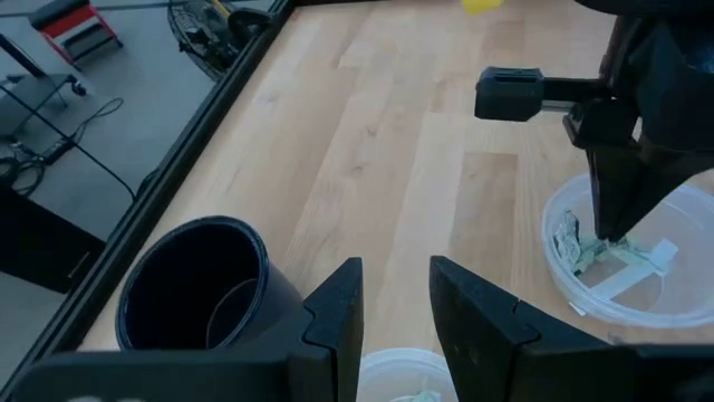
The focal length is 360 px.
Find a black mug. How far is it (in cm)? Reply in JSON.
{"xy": [206, 295], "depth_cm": 29.1}
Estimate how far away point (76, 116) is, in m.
2.477
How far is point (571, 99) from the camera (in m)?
0.195
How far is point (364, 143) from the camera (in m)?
0.388
